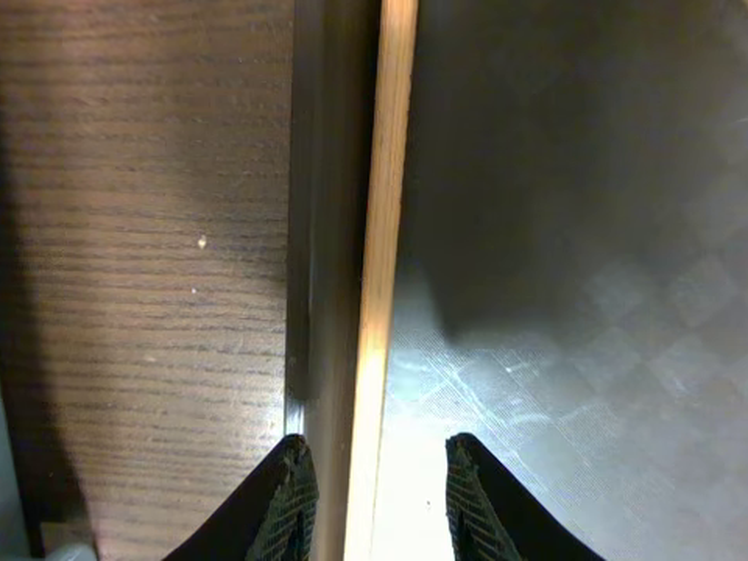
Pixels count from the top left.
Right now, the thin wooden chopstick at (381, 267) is 3.9 cm from the gripper tips.
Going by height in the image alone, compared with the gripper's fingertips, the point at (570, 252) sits higher.
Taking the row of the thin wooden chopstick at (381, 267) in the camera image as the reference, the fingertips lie below it.
